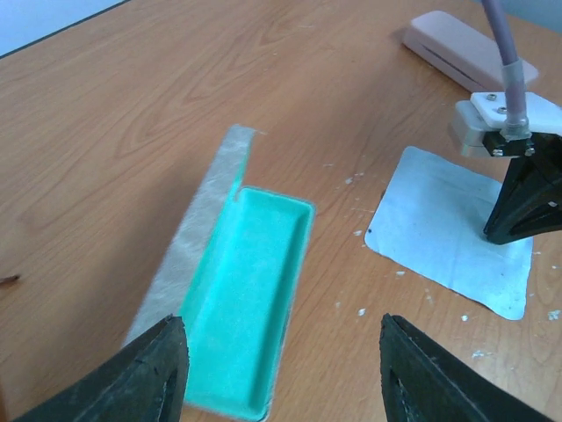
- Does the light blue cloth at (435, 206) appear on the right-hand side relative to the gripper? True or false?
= True
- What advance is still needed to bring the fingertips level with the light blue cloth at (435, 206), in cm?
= 22
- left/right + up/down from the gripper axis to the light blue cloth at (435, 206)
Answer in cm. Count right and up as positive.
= 14, -6
